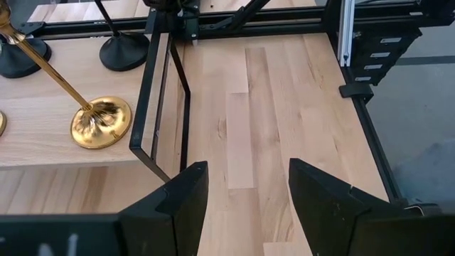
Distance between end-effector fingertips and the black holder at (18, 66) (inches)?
~14.0 in
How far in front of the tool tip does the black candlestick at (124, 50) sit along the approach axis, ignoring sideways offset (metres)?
~0.219 m
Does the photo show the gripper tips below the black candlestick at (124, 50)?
Yes
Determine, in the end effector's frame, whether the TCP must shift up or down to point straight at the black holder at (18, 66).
Up
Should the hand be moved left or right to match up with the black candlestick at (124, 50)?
Left
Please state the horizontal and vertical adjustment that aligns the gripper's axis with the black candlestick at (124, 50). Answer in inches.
Left by 5.8 in, up by 2.0 in
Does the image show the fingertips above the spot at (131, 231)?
Yes
